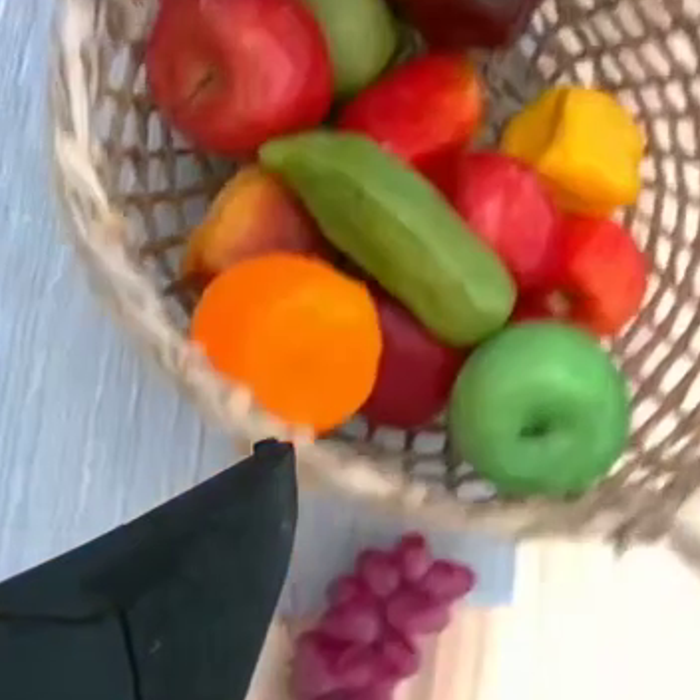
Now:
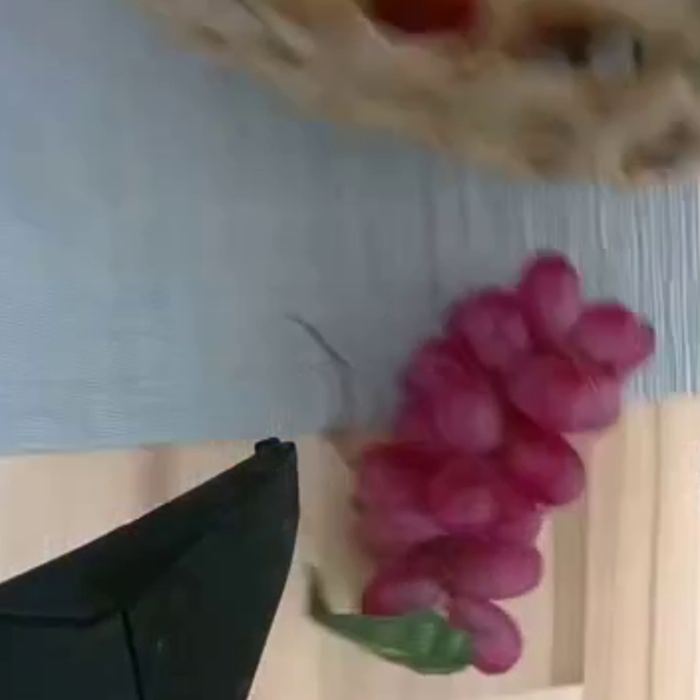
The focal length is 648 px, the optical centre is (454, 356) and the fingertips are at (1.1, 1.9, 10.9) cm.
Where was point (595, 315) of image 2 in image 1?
[439, 564]
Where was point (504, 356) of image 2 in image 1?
[385, 590]
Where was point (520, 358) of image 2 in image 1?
[393, 593]
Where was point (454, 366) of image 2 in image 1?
[357, 598]
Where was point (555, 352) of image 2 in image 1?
[413, 590]
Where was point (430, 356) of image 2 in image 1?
[344, 584]
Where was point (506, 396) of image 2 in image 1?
[384, 613]
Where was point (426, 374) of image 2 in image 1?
[341, 602]
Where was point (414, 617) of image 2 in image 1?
out of view
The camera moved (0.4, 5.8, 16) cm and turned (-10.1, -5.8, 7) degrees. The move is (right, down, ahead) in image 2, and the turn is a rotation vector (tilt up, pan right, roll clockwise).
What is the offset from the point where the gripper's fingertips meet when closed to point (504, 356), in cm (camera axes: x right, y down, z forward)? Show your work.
Match in image 1: (385, 590)
Lens distortion: small
With the camera's turn undone = (385, 590) rotated by (10.1, 5.8, -7) degrees = (473, 469)
Shift in y = 469 − 356 = 113 px
Pixels from centre = 469 − 356 = 113 px
Depth = (focal length × move down − pixels from centre × move ahead) / shift = (648 × 5.8 − 113 × 16) / 113 = (3758.4 − 1808) / 113 = 1950.4 / 113 = 17.3 cm
Right of the camera = (x − centre x) × depth / focal length = (504 − 454) × 17.3 / 648 = 1.3 cm
Down from the camera = (y − centre y) × depth / focal length = (356 − 356) × 17.3 / 648 = 0.0 cm
From the fingertips = (right, down, depth) − fingertips = (1.3, 0.0, 17.3) − (1.1, 1.9, 10.9) = (0.2, -1.9, 6.4) cm
If I closed now, would that point be between the fingertips? no
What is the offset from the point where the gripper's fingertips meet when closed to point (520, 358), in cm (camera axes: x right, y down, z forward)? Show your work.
Match in image 1: (393, 593)
Lens distortion: small
With the camera's turn undone = (393, 593) rotated by (10.1, 5.8, -7) degrees = (481, 471)
Shift in y = 471 − 358 = 113 px
Pixels from centre = 471 − 356 = 115 px
Depth = (focal length × move down − pixels from centre × move ahead) / shift = (648 × 5.8 − 115 × 16) / 113 = (3758.4 − 1840) / 113 = 1918.4 / 113 = 17.0 cm
Right of the camera = (x − centre x) × depth / focal length = (520 − 454) × 17.0 / 648 = 1.7 cm
Down from the camera = (y − centre y) × depth / focal length = (358 − 356) × 17.0 / 648 = 0.1 cm
From the fingertips = (right, down, depth) − fingertips = (1.7, 0.1, 17.0) − (1.1, 1.9, 10.9) = (0.6, -1.8, 6.1) cm
If I closed now, would that point be between the fingertips? no
